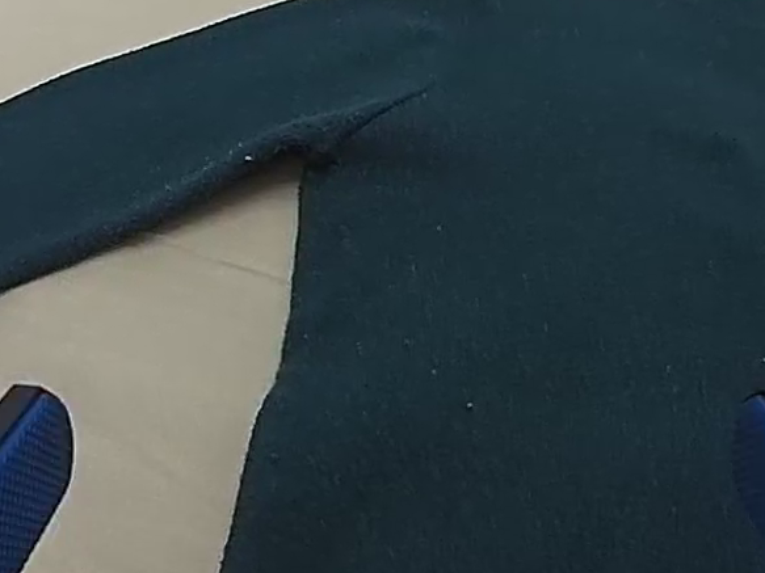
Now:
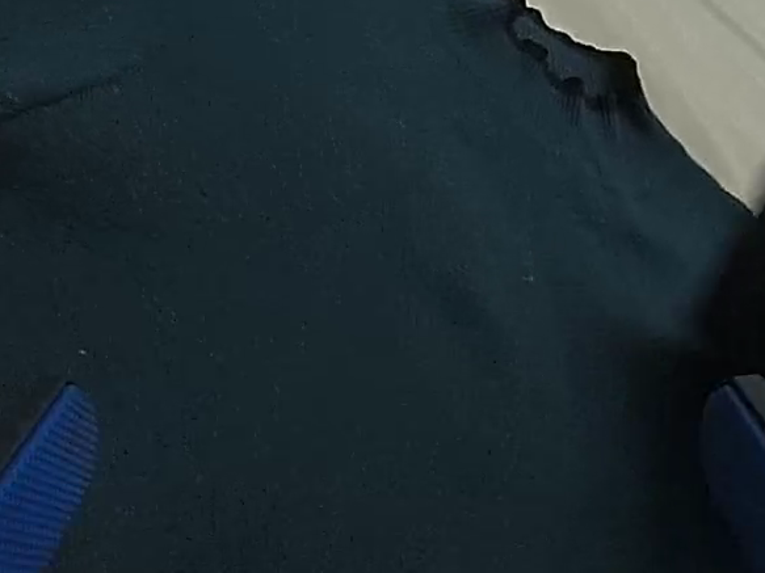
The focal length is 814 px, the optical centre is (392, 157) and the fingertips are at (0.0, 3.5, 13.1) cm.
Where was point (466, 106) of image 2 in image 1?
[686, 22]
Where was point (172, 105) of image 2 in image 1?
[464, 92]
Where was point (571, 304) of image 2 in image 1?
out of view
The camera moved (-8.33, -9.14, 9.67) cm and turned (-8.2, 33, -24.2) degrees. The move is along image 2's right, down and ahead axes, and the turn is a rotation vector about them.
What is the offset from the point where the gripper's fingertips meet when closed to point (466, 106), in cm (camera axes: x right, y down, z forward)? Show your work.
In image 1: (686, 22)
Lens distortion: too large to triangulate
Depth by eye ≈ 32.2 cm
Right of the camera = (x − centre x) × depth ÷ focal length = (466 − 392) × 32.2 ÷ 814 = 2.9 cm
Down from the camera = (y − centre y) × depth ÷ focal length = (106 − 157) × 32.2 ÷ 814 = -2.0 cm
Offset = (right, down, depth) − fingertips = (2.9, -2.0, 32.2) − (0.0, 3.5, 13.1) = (2.9, -5.5, 19.1) cm
Between the fingers? no
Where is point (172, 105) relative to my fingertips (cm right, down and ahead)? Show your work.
In image 1: (464, 92)
Lens distortion: small
Corrected for the turn = (464, 92) rotated by (8.2, -33, 24.2) degrees = (25, -110)
Shift in y = -110 − 105 = -215 px
Pixels from centre = -110 − 157 = -267 px
Depth = (focal length × move down − pixels from centre × move ahead) ÷ shift = (814 × (-9.14) − (-267) × 9.67) ÷ (-215) = (-7439.96 − (-2581.89)) ÷ (-215) = -4858.07 ÷ (-215) = 22.6 cm
Right of the camera ≈ -6.3 cm
Down from the camera ≈ -1.5 cm
Offset = (right, down, depth) − fingertips = (-6.3, -1.5, 22.6) − (0.0, 3.5, 13.1) = (-6.3, -5.0, 9.5) cm
Between the fingers? no
